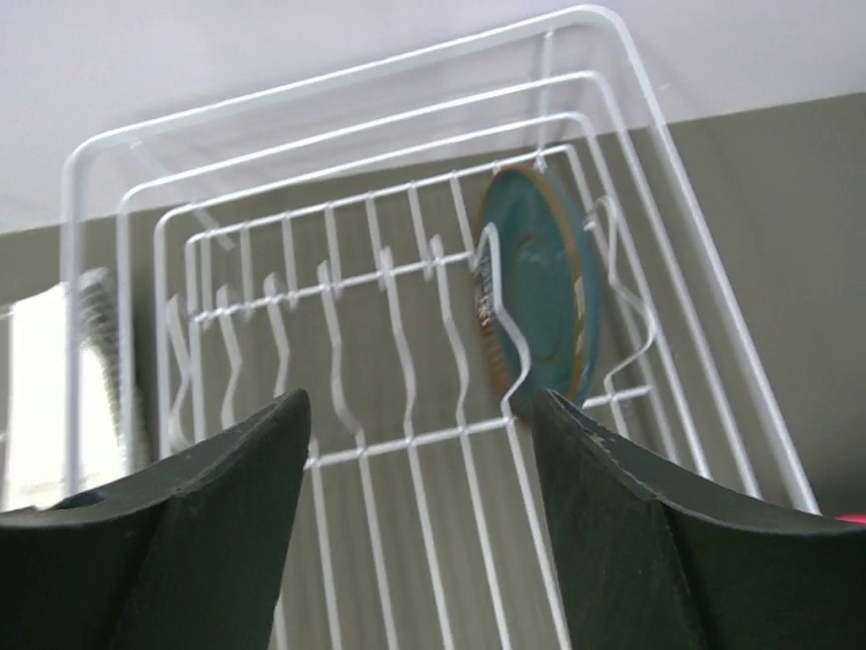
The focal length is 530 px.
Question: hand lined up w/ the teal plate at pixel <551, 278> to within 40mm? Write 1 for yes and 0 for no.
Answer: 0

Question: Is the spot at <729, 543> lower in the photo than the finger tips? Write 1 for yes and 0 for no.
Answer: 1.

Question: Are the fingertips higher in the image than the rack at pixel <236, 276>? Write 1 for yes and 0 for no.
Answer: 0.

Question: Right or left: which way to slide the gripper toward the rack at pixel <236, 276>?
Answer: For alignment with the rack at pixel <236, 276>, the direction of travel is left.

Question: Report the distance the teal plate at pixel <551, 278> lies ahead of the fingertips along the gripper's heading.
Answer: Counting only the direction the gripper points, the teal plate at pixel <551, 278> is ahead of the jaw tips by 9.4cm.

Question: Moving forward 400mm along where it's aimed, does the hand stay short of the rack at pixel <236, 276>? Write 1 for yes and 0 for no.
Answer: 0

